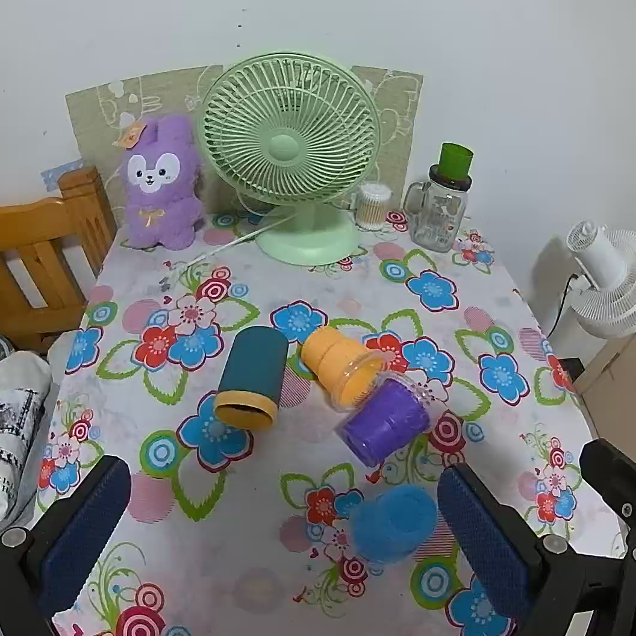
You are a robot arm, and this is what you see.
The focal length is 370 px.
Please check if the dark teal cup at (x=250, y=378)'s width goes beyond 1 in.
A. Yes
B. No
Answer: A
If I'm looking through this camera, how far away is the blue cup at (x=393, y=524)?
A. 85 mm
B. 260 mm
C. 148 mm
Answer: B
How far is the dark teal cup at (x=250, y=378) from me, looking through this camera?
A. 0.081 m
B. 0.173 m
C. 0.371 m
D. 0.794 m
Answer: C
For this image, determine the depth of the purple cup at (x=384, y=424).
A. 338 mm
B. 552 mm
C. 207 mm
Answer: A
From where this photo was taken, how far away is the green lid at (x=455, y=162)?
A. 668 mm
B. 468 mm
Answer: B
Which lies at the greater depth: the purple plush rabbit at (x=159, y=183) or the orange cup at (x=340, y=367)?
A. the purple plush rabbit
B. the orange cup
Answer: A
